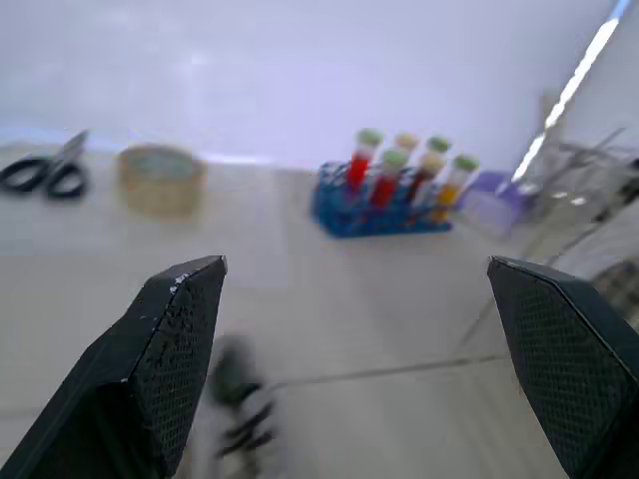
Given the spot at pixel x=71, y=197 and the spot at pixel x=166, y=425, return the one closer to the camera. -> The nearer one is the spot at pixel x=166, y=425.
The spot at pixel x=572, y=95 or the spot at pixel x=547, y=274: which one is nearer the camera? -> The spot at pixel x=547, y=274 is closest.
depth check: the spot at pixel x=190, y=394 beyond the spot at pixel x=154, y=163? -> No.
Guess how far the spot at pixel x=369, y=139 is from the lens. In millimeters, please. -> Maybe 534 millimeters.
